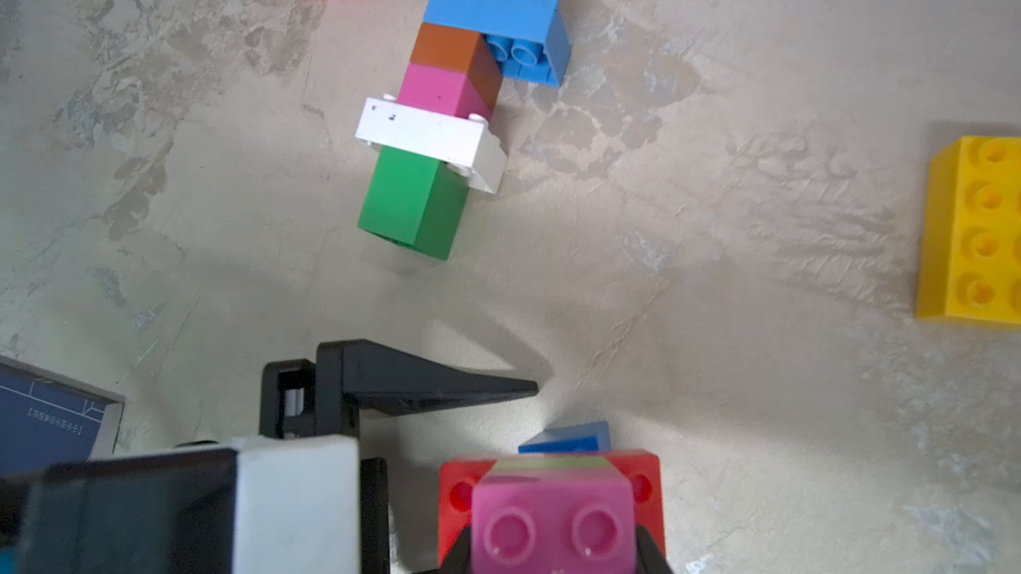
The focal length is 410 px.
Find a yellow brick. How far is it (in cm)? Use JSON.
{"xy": [993, 231], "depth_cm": 15.0}
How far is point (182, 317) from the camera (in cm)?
25.6
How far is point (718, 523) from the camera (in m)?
0.18
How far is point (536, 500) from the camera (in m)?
0.08
